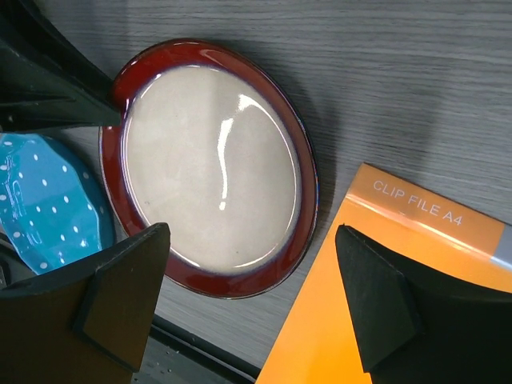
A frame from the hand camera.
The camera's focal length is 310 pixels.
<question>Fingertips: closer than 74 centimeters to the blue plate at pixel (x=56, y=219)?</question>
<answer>Yes.</answer>
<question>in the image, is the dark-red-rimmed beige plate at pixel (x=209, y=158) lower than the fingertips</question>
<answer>No.</answer>
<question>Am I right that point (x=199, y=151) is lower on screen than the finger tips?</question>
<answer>No.</answer>
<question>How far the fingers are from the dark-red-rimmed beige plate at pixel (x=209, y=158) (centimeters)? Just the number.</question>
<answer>10.7</answer>
